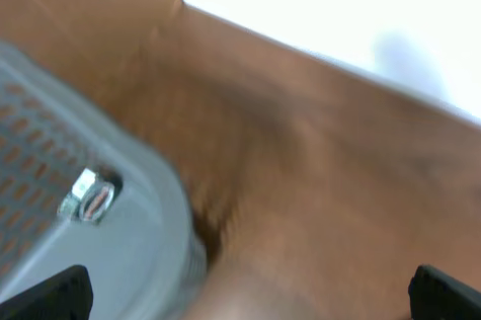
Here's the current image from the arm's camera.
Q: How far should the hand move laterally to line up with the grey basket at x=12, y=178?
A: 27.5cm to the left.
Q: How far forward, along the gripper's axis, is the grey basket at x=12, y=178 from the tips of the jaws?
A: Approx. 26.6cm.
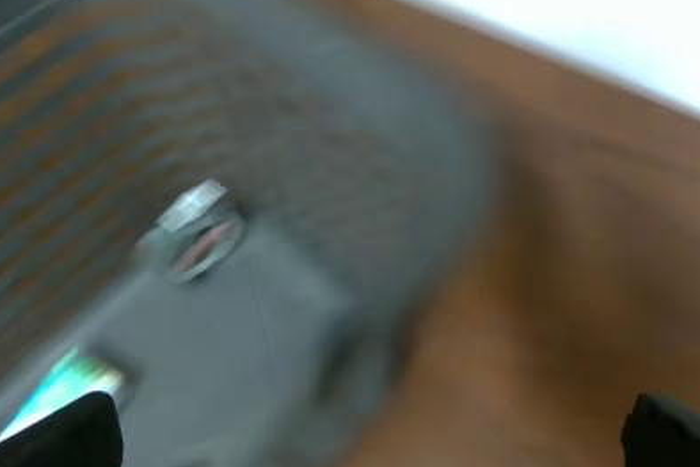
Q: How far should the hand move laterally to line up with the grey basket at x=148, y=169?
A: 16.5cm to the left.
Q: How far forward, along the gripper's axis, is the grey basket at x=148, y=169 from the tips of the jaws?
A: Approx. 33.7cm.
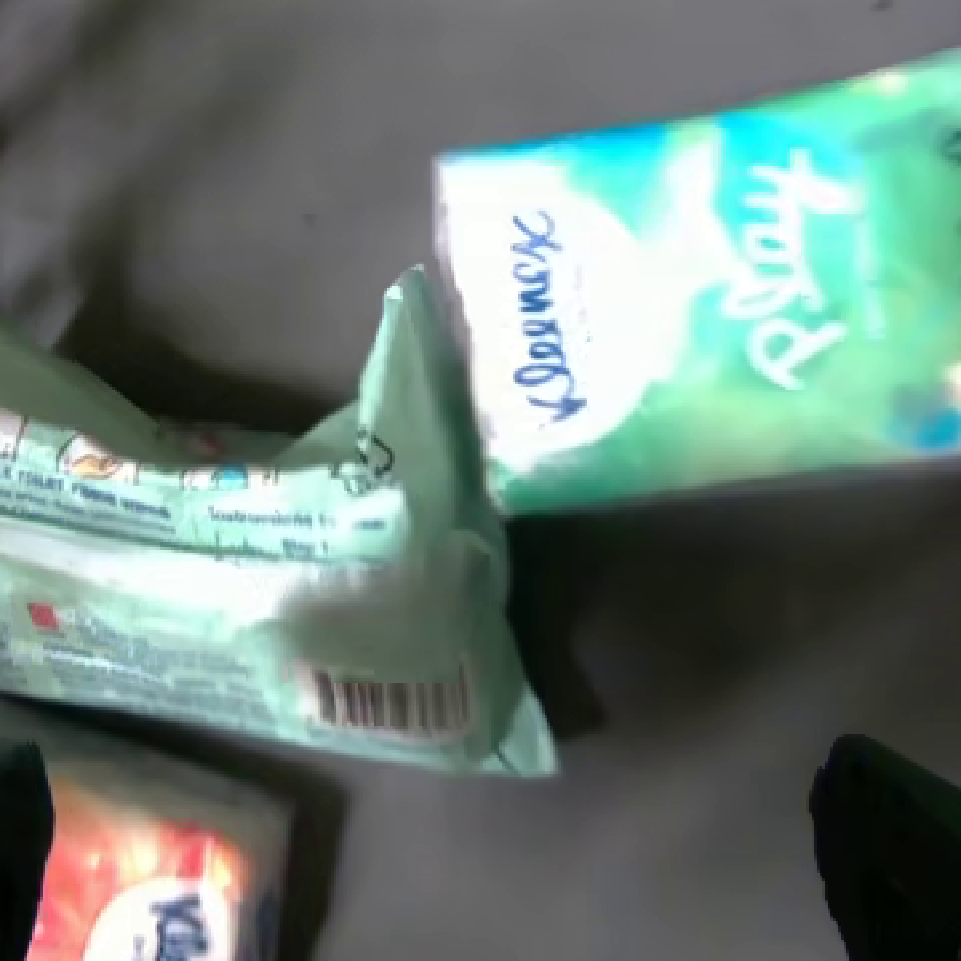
Q: How far should the hand move laterally to line up with the green packet at x=177, y=577?
A: 3.5cm to the left.
Q: How far forward, along the gripper's axis, is the green packet at x=177, y=577 from the tips of the jaws?
A: Approx. 3.6cm.
